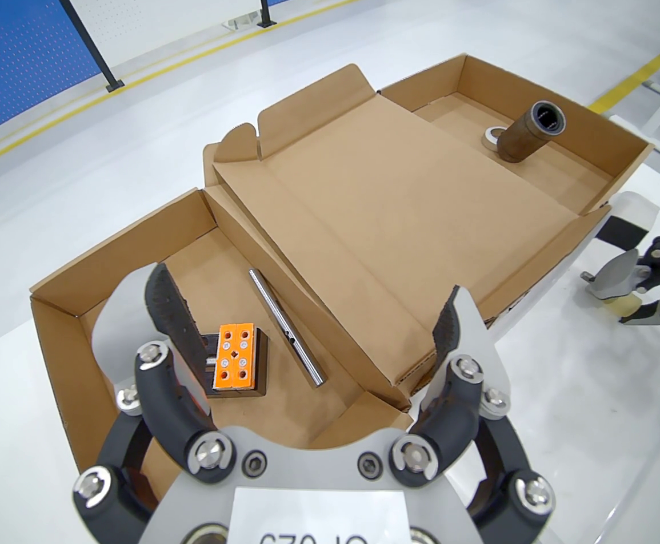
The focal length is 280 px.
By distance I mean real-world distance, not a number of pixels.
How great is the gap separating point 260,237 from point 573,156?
19.47 inches

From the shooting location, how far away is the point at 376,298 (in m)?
0.248

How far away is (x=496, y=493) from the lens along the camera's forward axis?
67 mm

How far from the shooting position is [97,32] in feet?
5.894

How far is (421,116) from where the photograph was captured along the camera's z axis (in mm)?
482

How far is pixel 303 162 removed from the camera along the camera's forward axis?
1.141ft

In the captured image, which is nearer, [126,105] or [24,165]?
[24,165]

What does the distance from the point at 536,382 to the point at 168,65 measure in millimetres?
3103

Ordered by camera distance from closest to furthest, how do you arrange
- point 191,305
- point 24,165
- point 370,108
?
point 191,305 → point 370,108 → point 24,165

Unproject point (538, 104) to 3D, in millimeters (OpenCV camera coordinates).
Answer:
(273, -219, 358)

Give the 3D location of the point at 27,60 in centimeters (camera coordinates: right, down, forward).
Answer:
(-218.3, -154.4, 160.3)

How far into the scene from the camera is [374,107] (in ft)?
1.285

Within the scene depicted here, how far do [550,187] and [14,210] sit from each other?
2.387 m

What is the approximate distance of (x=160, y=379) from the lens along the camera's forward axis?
0.072m

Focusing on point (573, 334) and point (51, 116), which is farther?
point (51, 116)

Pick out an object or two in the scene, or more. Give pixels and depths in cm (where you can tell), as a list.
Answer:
- thin metal rod (286, 327): 28.4 cm
- brown sleeve (532, 131): 36.2 cm
- pale ring (491, 136)
- orange block (236, 357): 23.1 cm

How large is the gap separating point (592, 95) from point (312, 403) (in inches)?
107.01

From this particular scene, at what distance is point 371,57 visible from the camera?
2.087 m
